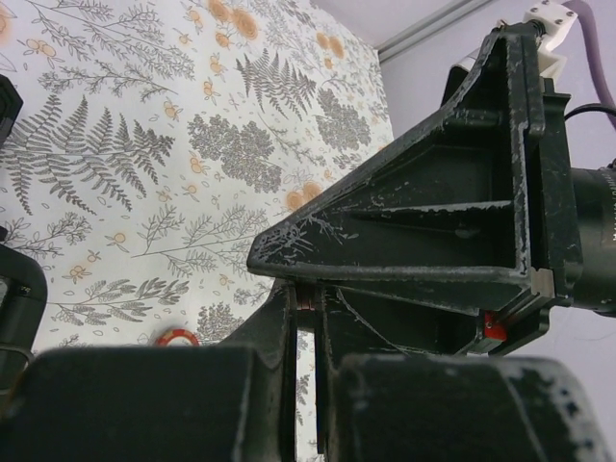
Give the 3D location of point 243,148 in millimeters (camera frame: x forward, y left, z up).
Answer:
(438, 82, 97)

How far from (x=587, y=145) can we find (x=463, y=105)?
0.599m

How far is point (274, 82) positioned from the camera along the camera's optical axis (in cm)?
50.6

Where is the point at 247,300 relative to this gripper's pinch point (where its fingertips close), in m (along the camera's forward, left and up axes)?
(0.249, 0.068, -0.053)

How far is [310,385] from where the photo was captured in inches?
4.16

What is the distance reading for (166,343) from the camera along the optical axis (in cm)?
31.8

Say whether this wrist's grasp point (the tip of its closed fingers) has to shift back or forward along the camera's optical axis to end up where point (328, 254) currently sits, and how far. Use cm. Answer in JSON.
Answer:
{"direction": "back", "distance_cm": 2.8}

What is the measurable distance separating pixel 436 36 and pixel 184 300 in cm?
70.0

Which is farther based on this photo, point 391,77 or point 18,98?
point 391,77

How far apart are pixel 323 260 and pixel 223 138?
0.337 m

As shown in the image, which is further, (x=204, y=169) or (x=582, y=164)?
(x=582, y=164)

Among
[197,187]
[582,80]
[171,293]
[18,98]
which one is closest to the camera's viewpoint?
[18,98]

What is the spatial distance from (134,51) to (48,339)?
0.875 feet

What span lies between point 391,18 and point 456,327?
712 millimetres

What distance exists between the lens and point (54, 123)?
0.962ft

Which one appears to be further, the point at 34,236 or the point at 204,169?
the point at 204,169

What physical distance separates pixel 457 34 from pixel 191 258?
664 millimetres

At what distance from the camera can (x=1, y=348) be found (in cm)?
22.3

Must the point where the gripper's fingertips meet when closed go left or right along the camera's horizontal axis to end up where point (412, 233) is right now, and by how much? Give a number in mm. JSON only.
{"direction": "right", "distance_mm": 34}

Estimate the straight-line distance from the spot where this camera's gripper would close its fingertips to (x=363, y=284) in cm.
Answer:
2.9

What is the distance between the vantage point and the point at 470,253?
0.115 m

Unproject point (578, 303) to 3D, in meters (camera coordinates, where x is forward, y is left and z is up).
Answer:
(0.142, -0.101, -0.027)

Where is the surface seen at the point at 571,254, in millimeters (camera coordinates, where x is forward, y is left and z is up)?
(111, -76, -7)

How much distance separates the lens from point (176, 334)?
323mm

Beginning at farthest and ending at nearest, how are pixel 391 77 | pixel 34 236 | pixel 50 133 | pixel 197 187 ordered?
pixel 391 77 > pixel 197 187 > pixel 50 133 > pixel 34 236

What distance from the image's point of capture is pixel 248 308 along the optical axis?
1.304ft

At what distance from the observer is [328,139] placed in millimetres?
576
